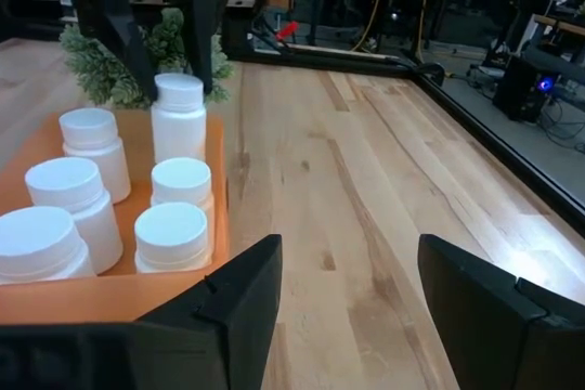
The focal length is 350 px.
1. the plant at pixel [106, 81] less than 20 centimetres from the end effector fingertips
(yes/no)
No.
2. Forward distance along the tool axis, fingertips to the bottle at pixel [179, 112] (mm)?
Ignoring sideways offset, the bottle at pixel [179, 112] is ahead of the fingertips along the gripper's axis by 161 millimetres.
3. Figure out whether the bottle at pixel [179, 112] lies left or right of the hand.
To center on the bottle at pixel [179, 112], the arm must translate left.
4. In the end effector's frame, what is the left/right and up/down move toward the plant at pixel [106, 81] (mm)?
In the tool frame, pointing the fingers straight at the plant at pixel [106, 81] calls for a shift of 208 millimetres left and 39 millimetres up.
